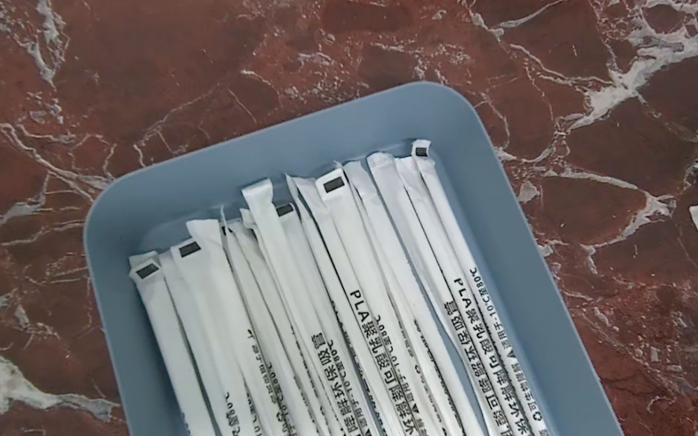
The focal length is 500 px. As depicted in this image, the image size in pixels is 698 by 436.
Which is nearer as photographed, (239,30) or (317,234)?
(317,234)

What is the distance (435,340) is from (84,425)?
0.168 m

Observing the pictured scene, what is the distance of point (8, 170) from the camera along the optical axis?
0.859 feet

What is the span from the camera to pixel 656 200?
28.5 centimetres

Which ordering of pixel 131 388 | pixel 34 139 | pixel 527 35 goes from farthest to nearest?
pixel 527 35 → pixel 34 139 → pixel 131 388

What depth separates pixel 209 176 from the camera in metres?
0.241

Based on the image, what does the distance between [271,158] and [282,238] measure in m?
0.037

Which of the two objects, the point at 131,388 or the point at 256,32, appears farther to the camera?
the point at 256,32

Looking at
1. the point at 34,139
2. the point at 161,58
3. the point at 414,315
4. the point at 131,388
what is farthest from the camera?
the point at 161,58

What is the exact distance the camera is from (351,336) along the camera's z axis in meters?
0.237

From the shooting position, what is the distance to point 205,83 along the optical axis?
0.287 m

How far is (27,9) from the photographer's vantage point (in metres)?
0.294

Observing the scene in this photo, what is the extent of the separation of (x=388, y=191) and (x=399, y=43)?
9.2 centimetres

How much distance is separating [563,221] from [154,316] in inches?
8.51

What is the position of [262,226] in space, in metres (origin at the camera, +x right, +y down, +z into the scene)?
(-0.043, 0.005, 0.248)

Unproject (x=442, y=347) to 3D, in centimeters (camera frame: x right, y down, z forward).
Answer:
(4.5, 5.9, 24.0)

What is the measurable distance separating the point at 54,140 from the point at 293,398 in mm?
181

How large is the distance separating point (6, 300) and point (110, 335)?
0.081m

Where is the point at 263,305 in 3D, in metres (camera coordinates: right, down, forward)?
(-0.041, 0.040, 0.237)

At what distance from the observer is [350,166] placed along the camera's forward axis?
269mm

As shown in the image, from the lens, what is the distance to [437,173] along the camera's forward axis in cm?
27.4

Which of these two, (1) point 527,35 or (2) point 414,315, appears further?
(1) point 527,35

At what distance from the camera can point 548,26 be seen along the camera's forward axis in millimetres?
317
